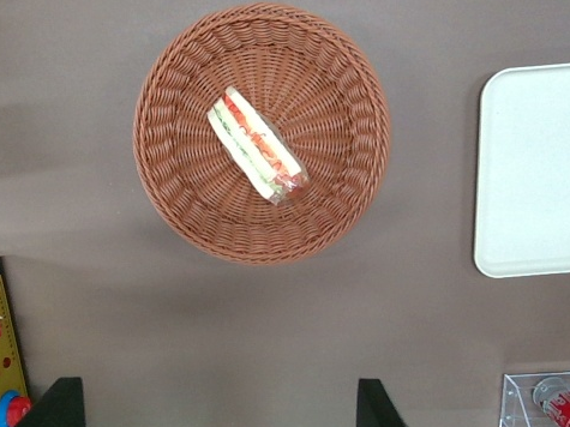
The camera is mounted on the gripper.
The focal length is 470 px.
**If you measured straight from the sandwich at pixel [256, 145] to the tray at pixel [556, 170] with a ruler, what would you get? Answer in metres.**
around 0.392 metres

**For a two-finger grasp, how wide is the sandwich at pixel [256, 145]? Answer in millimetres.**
around 54 millimetres

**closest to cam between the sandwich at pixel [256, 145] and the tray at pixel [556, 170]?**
the sandwich

